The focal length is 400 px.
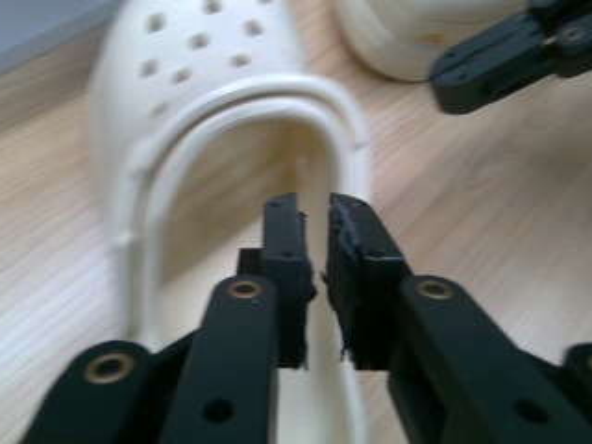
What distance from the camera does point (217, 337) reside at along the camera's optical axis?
6.2 cm

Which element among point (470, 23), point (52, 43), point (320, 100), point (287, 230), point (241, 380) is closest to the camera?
point (241, 380)

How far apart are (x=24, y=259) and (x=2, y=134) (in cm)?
6.9

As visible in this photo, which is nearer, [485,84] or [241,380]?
[241,380]

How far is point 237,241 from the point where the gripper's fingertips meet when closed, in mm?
104

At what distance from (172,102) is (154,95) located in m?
0.012

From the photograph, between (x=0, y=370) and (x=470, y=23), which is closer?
(x=0, y=370)

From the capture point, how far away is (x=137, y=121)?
15.3 cm

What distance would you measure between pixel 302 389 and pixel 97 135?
0.552ft

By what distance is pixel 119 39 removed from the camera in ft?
0.539

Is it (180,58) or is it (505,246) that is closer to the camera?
(180,58)

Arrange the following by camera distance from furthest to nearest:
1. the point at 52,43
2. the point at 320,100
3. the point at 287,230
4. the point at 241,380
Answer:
1. the point at 52,43
2. the point at 320,100
3. the point at 287,230
4. the point at 241,380

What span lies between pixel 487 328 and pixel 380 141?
0.657ft

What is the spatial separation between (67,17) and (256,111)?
16.2 cm

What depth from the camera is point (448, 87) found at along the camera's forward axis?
162 mm

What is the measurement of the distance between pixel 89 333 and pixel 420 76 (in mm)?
248

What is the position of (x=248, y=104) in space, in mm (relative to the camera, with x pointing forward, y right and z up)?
(137, -16, 40)

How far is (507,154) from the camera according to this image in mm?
276

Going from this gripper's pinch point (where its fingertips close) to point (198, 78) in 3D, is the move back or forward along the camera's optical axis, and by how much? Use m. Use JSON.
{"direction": "forward", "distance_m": 0.041}

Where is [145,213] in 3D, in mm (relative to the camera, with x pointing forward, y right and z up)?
(137, -53, 3)

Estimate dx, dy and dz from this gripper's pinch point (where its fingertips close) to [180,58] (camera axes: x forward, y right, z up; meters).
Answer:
(0.046, -0.050, 0.068)

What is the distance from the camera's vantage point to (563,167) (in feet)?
0.934

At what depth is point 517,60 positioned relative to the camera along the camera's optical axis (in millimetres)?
153

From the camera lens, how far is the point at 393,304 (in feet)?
0.264

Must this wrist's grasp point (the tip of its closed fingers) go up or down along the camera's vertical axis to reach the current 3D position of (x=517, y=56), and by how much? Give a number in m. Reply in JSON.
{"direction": "up", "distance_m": 0.063}

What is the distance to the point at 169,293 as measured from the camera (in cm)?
19.3

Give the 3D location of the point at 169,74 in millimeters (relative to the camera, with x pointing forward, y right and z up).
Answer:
(155, -50, 58)
